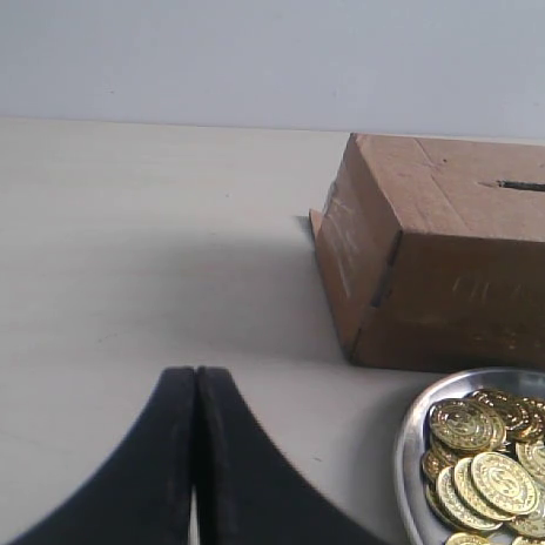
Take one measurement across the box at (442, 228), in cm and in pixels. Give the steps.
Physical span: about 16.1 cm
Edges: (440, 370), (444, 140)
Span in pixels = sqrt((444 - 440)^2 + (370 - 140)^2) = 230 px
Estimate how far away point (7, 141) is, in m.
0.597
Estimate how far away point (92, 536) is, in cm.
6.2
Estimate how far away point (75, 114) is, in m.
0.652
